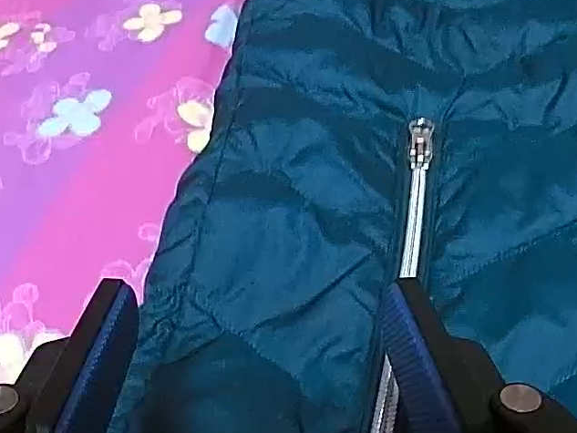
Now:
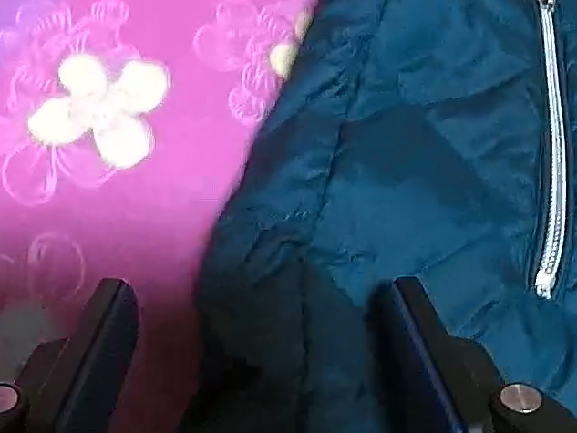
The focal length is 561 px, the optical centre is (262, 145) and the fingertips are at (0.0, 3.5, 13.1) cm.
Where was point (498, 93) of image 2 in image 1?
[326, 296]
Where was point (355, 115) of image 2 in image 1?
[171, 356]
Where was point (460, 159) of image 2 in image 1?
[284, 373]
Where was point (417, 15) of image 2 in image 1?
[233, 247]
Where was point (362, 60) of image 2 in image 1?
[177, 307]
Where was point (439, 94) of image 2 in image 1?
[263, 314]
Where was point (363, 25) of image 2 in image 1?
[176, 275]
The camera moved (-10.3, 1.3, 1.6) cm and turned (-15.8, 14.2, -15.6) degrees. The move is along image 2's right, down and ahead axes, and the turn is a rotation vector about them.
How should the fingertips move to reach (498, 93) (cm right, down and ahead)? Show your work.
Same point in image 1: (326, 296)
Lens distortion: large, but it mostly cancels out here
With the camera's turn undone = (326, 296) rotated by (15.8, -14.2, 15.6) degrees = (166, 132)
Parallax in x = 166 - 498 = -332 px
Pixels from centre = 166 - 262 = -96 px
Depth = (focal length · move right - pixels from centre · move ahead) / parallax = (561 · (-10.3) - (-96) · 1.6) / (-332) = (-5778.3 - (-153.6)) / (-332) = -5624.7 / (-332) = 16.9 cm
Right of the camera ≈ 7.6 cm
Down from the camera ≈ -1.7 cm
Offset = (right, down, depth) - fingertips = (7.6, -1.7, 16.9) - (0.0, 3.5, 13.1) = (7.6, -5.2, 3.8) cm
Would the fingertips close on that exact spot? no
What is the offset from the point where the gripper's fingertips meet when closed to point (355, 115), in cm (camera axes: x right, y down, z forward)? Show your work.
Same point in image 1: (171, 356)
Lens distortion: large, but it mostly cancels out here
With the camera's turn undone = (171, 356) rotated by (15.8, -14.2, 15.6) degrees = (-6, 152)
Parallax in x = -6 - 355 = -361 px
Pixels from centre = -6 - 262 = -268 px
Depth = (focal length · move right - pixels from centre · move ahead) / parallax = (561 · (-10.3) - (-268) · 1.6) / (-361) = (-5778.3 - (-428.8)) / (-361) = -5349.5 / (-361) = 14.8 cm
Right of the camera = (x - centre x) · depth / focal length = (355 - 262) · 14.8 / 561 = 2.5 cm
Down from the camera = (y - centre y) · depth / focal length = (115 - 145) · 14.8 / 561 = -0.8 cm
Offset = (right, down, depth) - fingertips = (2.5, -0.8, 14.8) - (0.0, 3.5, 13.1) = (2.5, -4.3, 1.7) cm
Would the fingertips close on that exact spot? no
